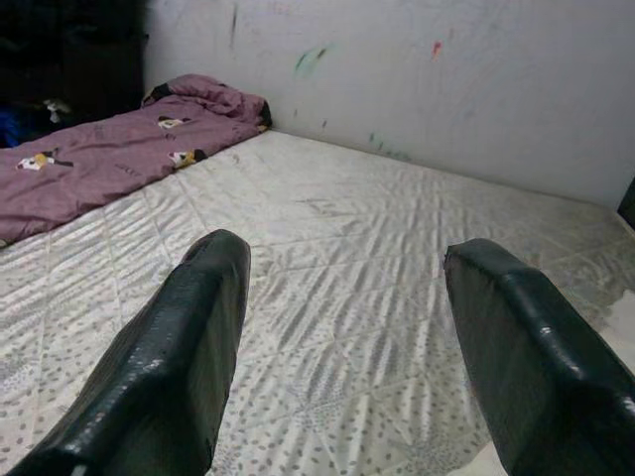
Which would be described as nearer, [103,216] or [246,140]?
[103,216]

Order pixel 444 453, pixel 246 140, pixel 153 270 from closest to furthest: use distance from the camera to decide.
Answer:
pixel 444 453, pixel 153 270, pixel 246 140

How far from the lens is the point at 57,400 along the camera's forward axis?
485 millimetres

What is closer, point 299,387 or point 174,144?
point 299,387

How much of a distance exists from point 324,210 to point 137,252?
17.82 inches

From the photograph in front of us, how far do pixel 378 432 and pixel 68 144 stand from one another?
109.8 centimetres

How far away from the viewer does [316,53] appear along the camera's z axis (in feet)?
4.715

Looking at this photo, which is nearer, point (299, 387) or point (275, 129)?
point (299, 387)

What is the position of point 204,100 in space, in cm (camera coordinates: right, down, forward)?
(-42.0, -50.1, 153.6)

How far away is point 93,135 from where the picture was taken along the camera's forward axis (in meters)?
1.201

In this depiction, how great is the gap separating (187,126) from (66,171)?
0.458m

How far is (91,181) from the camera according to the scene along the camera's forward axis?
37.72 inches

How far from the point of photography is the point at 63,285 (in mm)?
663

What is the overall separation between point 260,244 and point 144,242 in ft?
0.743

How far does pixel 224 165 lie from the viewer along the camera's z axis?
1.208m

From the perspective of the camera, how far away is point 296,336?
24.72 inches

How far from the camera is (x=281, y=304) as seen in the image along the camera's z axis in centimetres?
69.0

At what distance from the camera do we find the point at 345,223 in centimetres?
98.4

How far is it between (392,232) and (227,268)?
3.014 feet

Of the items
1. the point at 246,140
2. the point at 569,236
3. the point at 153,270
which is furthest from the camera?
the point at 246,140

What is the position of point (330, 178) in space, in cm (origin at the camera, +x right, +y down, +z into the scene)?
(4.3, -16.4, 122.8)

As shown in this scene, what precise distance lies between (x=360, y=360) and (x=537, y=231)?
0.759m

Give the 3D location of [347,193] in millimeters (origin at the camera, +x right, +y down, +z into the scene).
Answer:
(87, -112, 1146)
